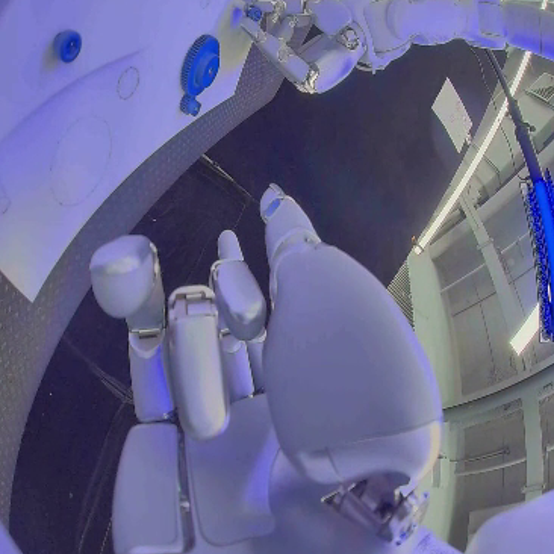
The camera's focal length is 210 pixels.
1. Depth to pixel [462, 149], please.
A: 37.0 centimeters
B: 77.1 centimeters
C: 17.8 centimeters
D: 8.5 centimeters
B
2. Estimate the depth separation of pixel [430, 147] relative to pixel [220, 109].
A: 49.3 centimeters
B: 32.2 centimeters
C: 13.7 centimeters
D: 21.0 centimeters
A
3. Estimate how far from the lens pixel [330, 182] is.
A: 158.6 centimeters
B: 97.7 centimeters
B
